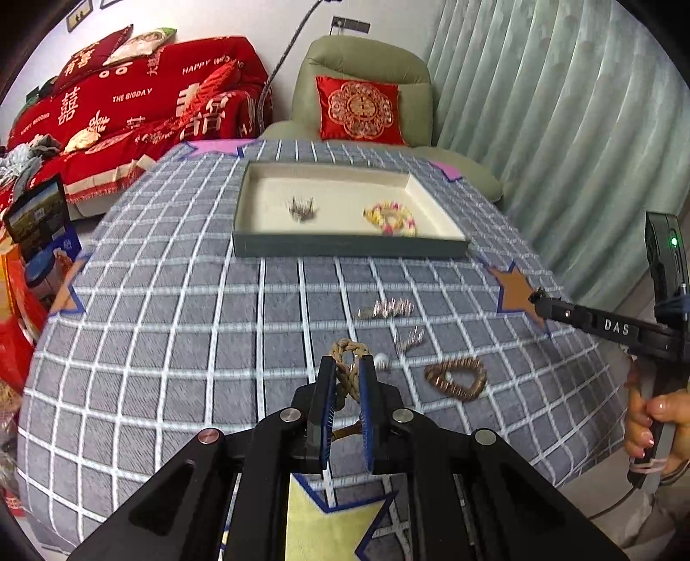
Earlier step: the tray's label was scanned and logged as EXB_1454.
Question: Please tell me the depth of the spot at pixel (197, 211) as seen from the camera. Tell me briefly.
Answer: The spot at pixel (197, 211) sits about 0.308 metres away.

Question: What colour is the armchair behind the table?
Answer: The armchair is a pale green.

Question: Please compute the straight-line distance between the tabletop at (173, 323) and the tray at (345, 248). Tell me briefly.
Answer: Close to 0.191 metres.

Question: Estimate the camera's range to the spot at pixel (455, 293). Tell me briefly.
Answer: 0.296 metres or so.

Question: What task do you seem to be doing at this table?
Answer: I seem to be picking up hair ties and similar small items from the table and putting them in the tray.

Question: Which of the tabletop at (173, 323) and the tray at (345, 248) is at the front, depth-wise? Tell me briefly.
Answer: The tabletop is in front.

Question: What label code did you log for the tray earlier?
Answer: EXB_1454

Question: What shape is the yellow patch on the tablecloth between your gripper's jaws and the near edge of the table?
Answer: A star.

